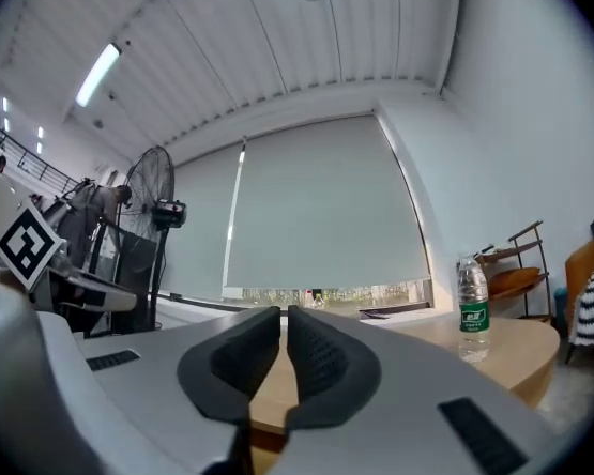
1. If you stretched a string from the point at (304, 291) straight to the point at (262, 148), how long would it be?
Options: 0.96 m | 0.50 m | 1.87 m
1.87 m
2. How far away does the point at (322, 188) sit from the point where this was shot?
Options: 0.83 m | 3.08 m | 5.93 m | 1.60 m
1.60 m
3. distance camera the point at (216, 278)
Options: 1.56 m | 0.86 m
1.56 m
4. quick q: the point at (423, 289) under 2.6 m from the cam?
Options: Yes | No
Yes
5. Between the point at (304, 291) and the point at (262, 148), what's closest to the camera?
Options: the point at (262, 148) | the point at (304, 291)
the point at (304, 291)
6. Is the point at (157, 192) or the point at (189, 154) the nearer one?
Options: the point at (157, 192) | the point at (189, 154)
the point at (157, 192)
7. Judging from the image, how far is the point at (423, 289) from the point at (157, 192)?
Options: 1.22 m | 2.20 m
2.20 m
